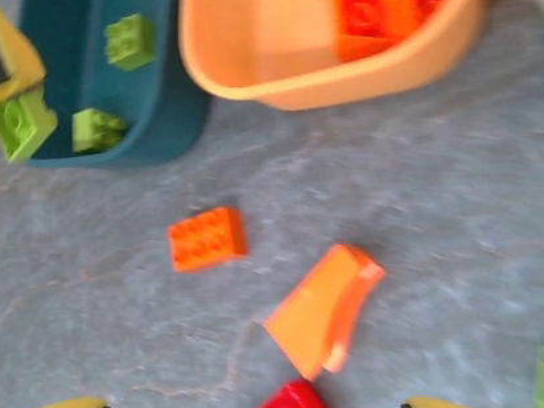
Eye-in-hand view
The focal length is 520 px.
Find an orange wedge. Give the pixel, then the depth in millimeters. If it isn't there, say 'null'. (324, 308), 267 millimetres
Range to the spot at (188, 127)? 349 millimetres
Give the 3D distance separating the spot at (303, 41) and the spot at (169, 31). 84 millimetres
